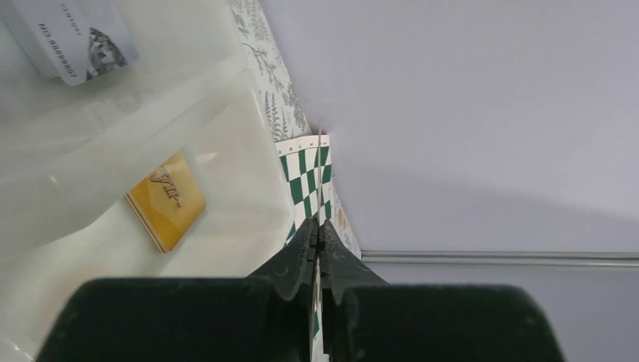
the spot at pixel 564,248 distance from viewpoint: 30.1 in.
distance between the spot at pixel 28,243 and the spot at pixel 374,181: 23.5 in.
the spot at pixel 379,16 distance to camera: 15.3 in.
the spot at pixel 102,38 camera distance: 7.0 in.
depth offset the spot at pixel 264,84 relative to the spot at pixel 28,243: 11.7 in.
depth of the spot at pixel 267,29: 16.0 in.
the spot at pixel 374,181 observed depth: 25.8 in.
